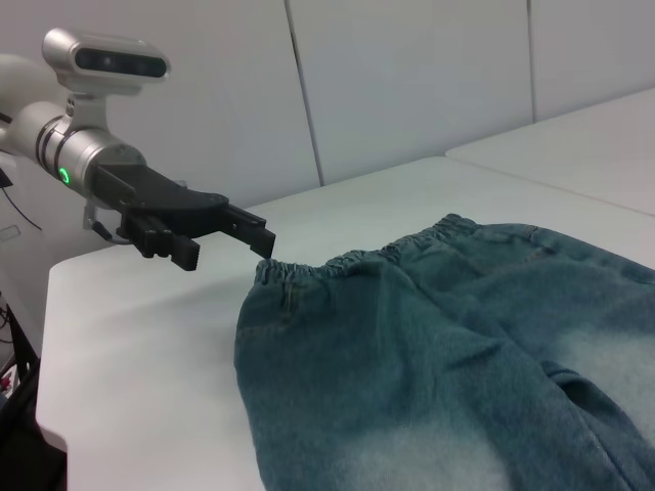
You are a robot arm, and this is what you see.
Say the depth of the spot at (519, 79).
101.6 cm
So how far away from us is the spot at (88, 328) in this picture?
62.0 cm
Using depth, how far is the spot at (521, 140) from the spot at (519, 79)?
11.2 cm
